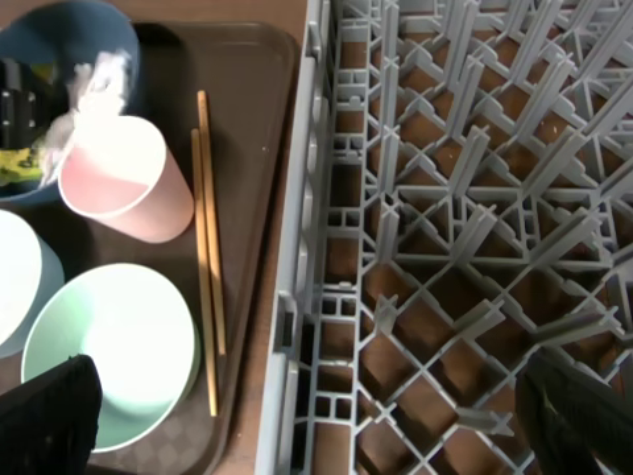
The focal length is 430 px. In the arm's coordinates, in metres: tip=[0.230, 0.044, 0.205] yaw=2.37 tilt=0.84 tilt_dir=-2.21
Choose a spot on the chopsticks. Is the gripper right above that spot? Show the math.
Chopsticks: at (202, 224)
Going straight down, the gripper lands at: (346, 407)
Gap right in the image ≈ -0.112 m
Gap up in the image ≈ 0.137 m
Image right, in the arm's axes = (cos(yaw), sin(yaw)) = (cos(2.37), sin(2.37)) = (-0.717, 0.697)
Image up, in the arm's axes = (-sin(yaw), cos(yaw)) = (-0.697, -0.717)
Move = gap right * image right + gap up * image up = -0.112 * (-0.717, 0.697) + 0.137 * (-0.697, -0.717) = (-0.015, -0.176) m
Target = tip + move = (0.230, 0.044) + (-0.015, -0.176) = (0.215, -0.132) m
Distance to move = sqrt((-0.015)^2 + (-0.176)^2) = 0.177 m
Lined up (within 0.02 m)? 0.177 >= 0.02, so no
